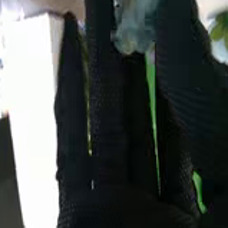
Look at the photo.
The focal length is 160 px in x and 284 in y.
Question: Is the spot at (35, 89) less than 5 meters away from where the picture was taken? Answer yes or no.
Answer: yes

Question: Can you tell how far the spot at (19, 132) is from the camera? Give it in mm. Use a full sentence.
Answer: The spot at (19, 132) lies at roughly 2427 millimeters from the camera.

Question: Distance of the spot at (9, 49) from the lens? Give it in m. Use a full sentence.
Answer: The estimated depth of the spot at (9, 49) from the camera is 2.335 meters.

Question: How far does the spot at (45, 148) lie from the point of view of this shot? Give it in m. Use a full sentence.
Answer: Along the camera's viewing axis, the spot at (45, 148) is 2.310 meters out.

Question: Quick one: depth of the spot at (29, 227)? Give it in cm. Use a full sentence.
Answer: The distance between the lens and the spot at (29, 227) is 249.5 centimeters.

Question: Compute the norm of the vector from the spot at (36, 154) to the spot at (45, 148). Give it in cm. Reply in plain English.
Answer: Straight-line distance, the spot at (36, 154) to the spot at (45, 148): 15.6 centimeters.

